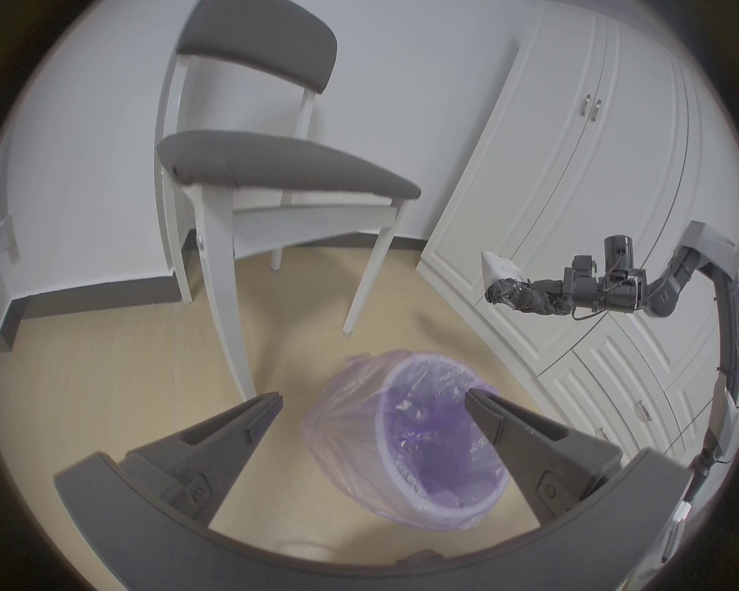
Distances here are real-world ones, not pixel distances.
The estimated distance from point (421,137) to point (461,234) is 50 centimeters.
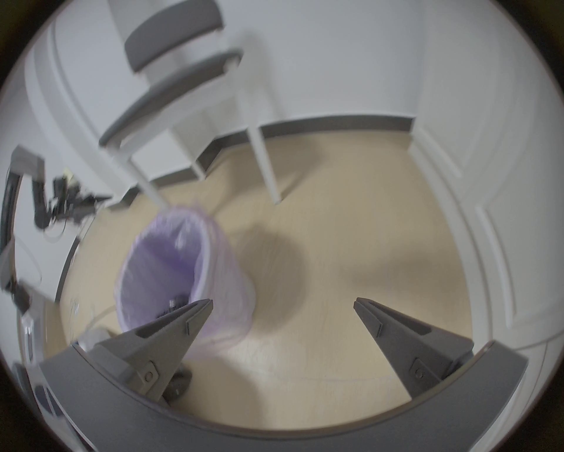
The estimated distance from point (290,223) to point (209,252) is 32 centimeters.
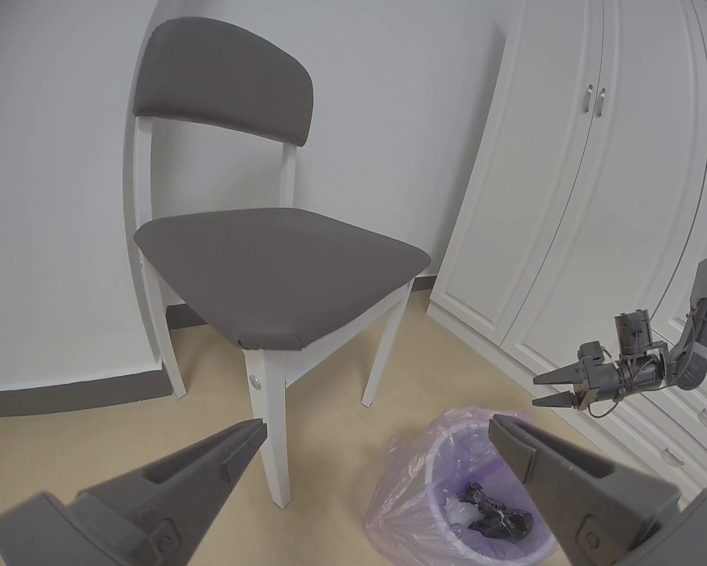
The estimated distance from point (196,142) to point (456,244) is 98 centimeters.
